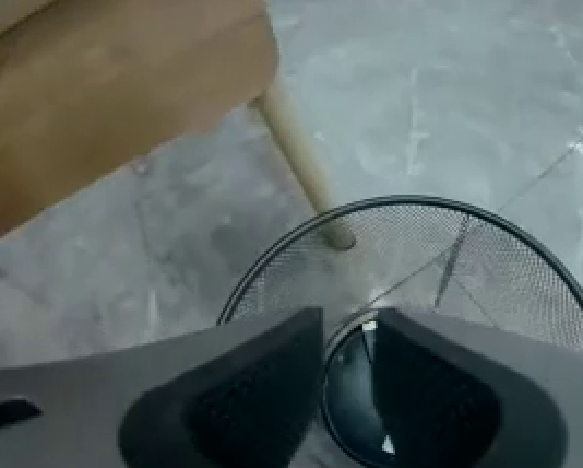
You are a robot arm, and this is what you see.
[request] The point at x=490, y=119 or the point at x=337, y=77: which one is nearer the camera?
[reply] the point at x=490, y=119
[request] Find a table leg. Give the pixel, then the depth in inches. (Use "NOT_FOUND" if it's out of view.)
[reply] x=298, y=158, 13 in
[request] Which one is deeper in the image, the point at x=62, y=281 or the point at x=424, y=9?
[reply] the point at x=424, y=9
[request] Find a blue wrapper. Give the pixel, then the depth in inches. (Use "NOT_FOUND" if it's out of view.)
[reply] NOT_FOUND
